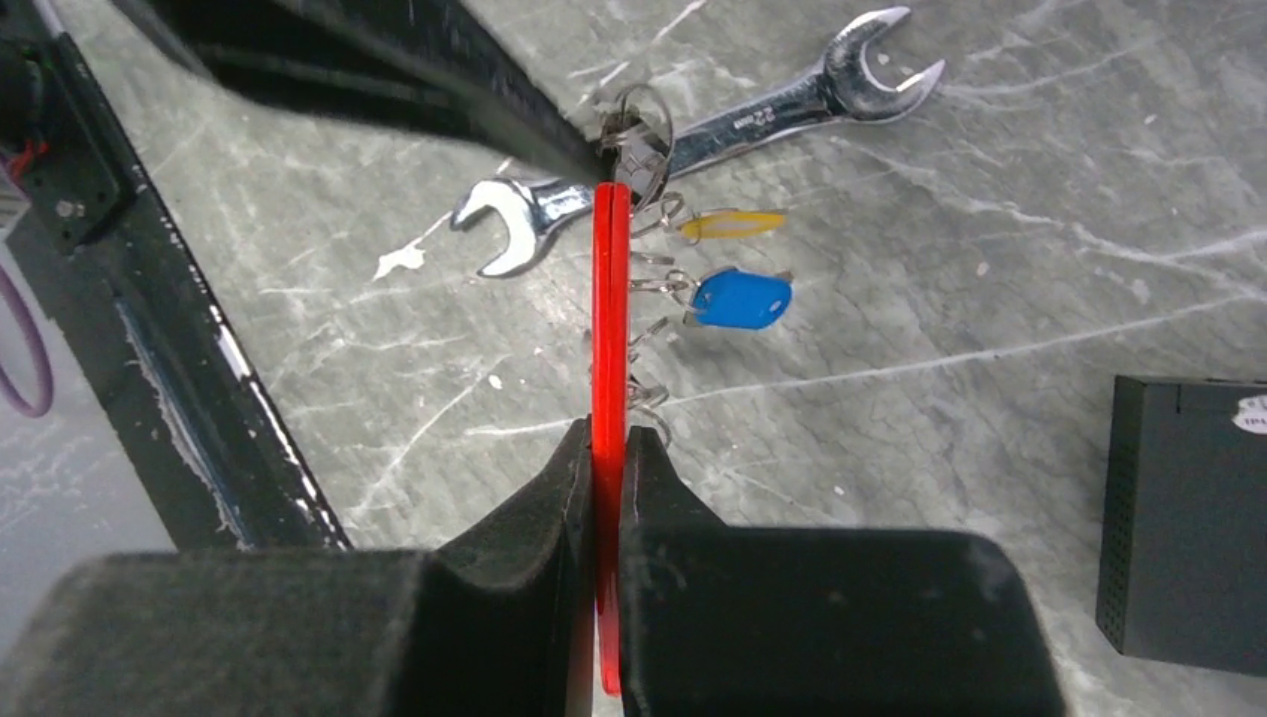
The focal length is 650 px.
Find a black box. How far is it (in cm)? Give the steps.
Pixel: (1188, 516)
Edge pixels: (1180, 663), (1192, 380)
Size in the image = sqrt((1192 - 1180)**2 + (663 - 380)**2) = 283 px
Physical size ~ 10.0 cm
Depth = focal length * physical size / size in the image = 650 * 10.0 / 283 = 23.0 cm
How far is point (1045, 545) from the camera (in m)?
0.257
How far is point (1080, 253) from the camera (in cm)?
24.5
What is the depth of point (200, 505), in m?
0.392
